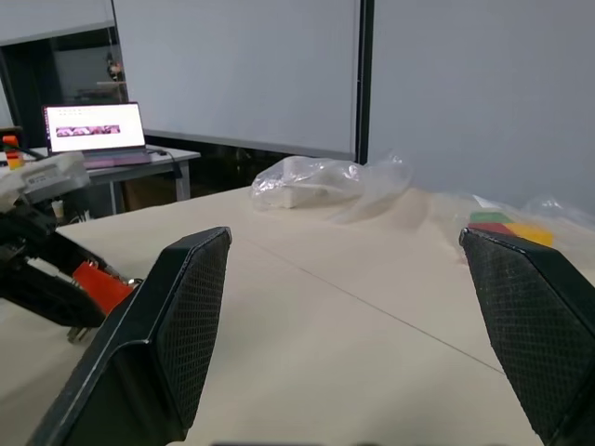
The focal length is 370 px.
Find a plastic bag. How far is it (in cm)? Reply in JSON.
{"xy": [298, 181], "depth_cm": 58.6}
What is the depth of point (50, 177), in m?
0.215
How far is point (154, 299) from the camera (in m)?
0.064
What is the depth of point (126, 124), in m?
1.416
